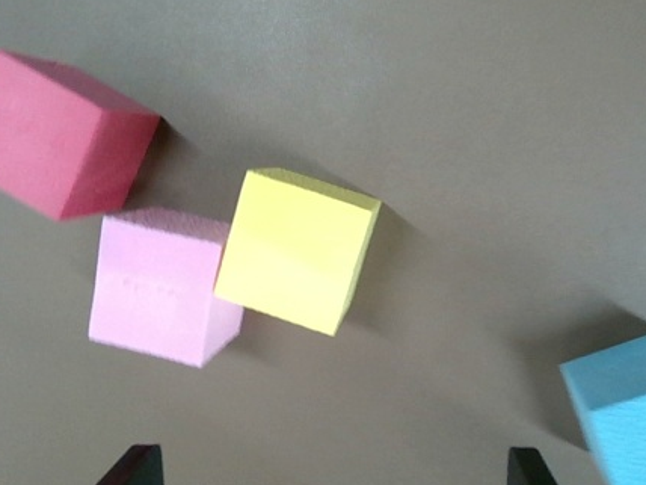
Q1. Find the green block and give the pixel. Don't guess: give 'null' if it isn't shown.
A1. null

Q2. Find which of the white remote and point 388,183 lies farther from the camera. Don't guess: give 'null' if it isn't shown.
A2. null

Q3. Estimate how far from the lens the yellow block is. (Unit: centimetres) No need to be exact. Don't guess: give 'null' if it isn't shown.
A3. 27

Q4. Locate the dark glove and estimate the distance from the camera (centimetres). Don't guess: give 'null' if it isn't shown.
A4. null

